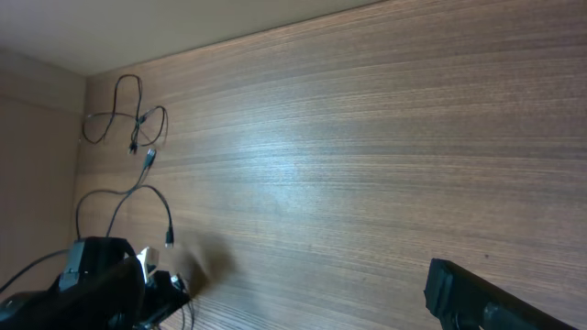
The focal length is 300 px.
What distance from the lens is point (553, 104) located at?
1.106ft

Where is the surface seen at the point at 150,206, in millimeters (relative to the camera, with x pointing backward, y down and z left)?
(-656, 94, 308)

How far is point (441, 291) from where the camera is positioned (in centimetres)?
8.9

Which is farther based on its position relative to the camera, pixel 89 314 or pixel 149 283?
pixel 149 283

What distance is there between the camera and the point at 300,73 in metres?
0.504

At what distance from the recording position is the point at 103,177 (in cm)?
75.8

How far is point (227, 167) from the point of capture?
1.842ft

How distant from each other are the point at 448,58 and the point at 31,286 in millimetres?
1044

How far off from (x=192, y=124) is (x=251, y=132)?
157 millimetres

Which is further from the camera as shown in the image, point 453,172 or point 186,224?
point 186,224

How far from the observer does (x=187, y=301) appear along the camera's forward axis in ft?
1.863

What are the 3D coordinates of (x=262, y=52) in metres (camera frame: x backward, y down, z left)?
(-0.547, -0.206, 0.051)

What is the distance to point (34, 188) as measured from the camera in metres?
0.747

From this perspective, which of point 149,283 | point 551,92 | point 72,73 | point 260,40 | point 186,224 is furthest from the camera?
point 72,73

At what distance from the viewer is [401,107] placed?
1.374ft

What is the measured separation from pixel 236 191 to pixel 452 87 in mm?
380

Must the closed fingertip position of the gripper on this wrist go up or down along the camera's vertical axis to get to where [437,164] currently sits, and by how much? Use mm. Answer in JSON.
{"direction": "up", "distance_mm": 35}

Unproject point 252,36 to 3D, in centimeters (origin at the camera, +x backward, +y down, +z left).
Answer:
(-56.3, -24.3, 7.1)

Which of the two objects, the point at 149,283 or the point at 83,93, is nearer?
the point at 149,283

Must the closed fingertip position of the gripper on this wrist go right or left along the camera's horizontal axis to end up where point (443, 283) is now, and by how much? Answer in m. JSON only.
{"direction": "right", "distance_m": 0.046}

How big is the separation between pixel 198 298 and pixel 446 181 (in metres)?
0.478

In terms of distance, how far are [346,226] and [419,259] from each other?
10.6 centimetres

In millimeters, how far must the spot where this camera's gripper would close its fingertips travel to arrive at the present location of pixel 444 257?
352

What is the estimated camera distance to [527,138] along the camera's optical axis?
0.346 meters

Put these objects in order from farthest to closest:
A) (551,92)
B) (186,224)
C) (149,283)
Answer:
(186,224) → (149,283) → (551,92)

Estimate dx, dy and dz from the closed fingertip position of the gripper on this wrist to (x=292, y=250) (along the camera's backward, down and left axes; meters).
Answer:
(-0.383, 0.104, -0.003)

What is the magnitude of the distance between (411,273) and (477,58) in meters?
0.293
